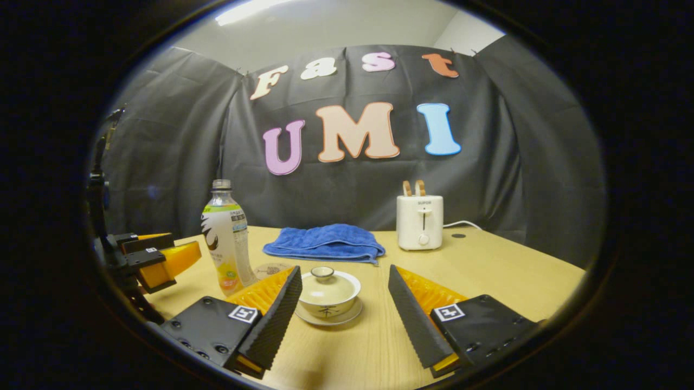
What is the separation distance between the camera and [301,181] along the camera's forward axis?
86.9cm

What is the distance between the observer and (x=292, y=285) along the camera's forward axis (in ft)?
0.366

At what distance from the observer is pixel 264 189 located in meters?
0.914

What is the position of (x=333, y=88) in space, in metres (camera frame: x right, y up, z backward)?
(-0.084, 0.712, -0.799)

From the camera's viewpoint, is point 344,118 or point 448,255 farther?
point 344,118

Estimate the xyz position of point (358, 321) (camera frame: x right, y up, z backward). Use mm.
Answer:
(14, -192, -185)

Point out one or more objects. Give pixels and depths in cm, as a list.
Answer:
- bottle (226, 239): 18.0 cm

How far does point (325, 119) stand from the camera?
812mm

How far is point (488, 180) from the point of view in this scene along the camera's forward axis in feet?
1.884

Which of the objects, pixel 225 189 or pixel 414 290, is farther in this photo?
pixel 225 189

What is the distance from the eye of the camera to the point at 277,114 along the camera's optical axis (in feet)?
2.850

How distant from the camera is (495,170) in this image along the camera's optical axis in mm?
551

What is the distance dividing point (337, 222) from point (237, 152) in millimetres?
798

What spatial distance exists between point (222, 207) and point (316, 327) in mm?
218

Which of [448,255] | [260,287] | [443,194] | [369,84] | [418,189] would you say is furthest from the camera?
[369,84]

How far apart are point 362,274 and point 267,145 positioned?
91.6 cm

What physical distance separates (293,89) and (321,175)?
679mm

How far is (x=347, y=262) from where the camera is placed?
41.9 cm
